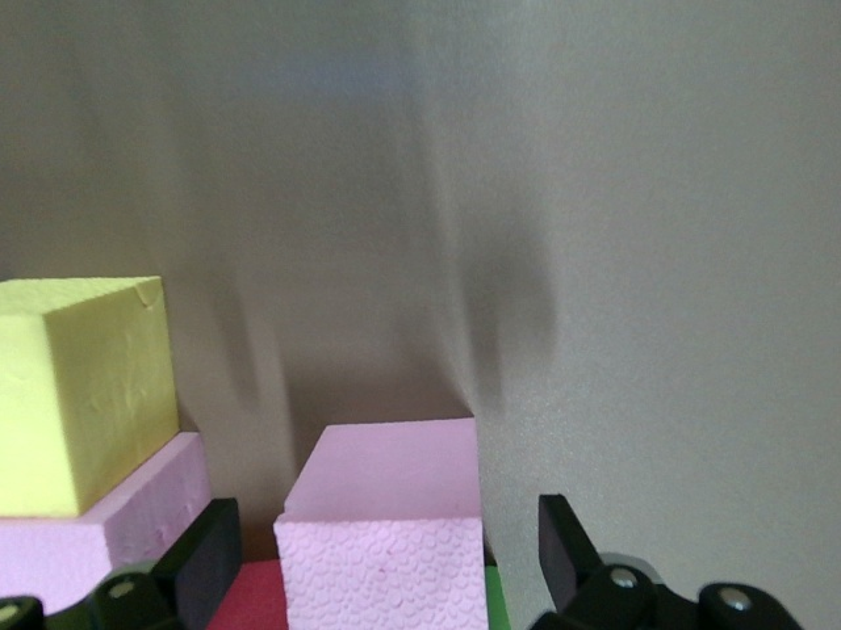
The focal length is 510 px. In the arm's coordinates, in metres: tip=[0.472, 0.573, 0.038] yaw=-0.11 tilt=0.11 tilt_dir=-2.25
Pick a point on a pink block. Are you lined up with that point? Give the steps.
Pink block: at (377, 530)
Spot straight below the gripper: (389, 502)
Offset right in the image ≈ -0.001 m
Offset up in the image ≈ 0.008 m (as if seen from straight overhead; perspective puts the point's pixel below the landing spot)
Image right, in the arm's axes = (cos(yaw), sin(yaw)) = (cos(-0.11), sin(-0.11)) = (0.994, -0.110)
Image up, in the arm's axes = (-sin(yaw), cos(yaw)) = (0.110, 0.994)
Move = offset right * image right + offset up * image up = -0.001 * (0.994, -0.110) + 0.008 * (0.110, 0.994) = (0.000, 0.008) m
Target = tip + move = (0.472, 0.573) + (0.000, 0.008) = (0.472, 0.581) m
Length of the move = sqrt(0.000^2 + 0.008^2) = 0.008 m
Lined up (within 0.02 m)? 0.008 < 0.02, so yes
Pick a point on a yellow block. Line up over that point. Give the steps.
Yellow block: at (88, 410)
Spot straight below the gripper: (389, 502)
Offset right in the image ≈ -0.091 m
Offset up in the image ≈ 0.034 m
Image right, in the arm's axes = (cos(yaw), sin(yaw)) = (cos(-0.11), sin(-0.11)) = (0.994, -0.110)
Image up, in the arm's axes = (-sin(yaw), cos(yaw)) = (0.110, 0.994)
Move = offset right * image right + offset up * image up = -0.091 * (0.994, -0.110) + 0.034 * (0.110, 0.994) = (-0.087, 0.044) m
Target = tip + move = (0.472, 0.573) + (-0.087, 0.044) = (0.385, 0.617) m
Length of the move = sqrt((-0.087)^2 + 0.044^2) = 0.097 m
Lined up to begin with (within 0.02 m)? 0.097 >= 0.02, so no
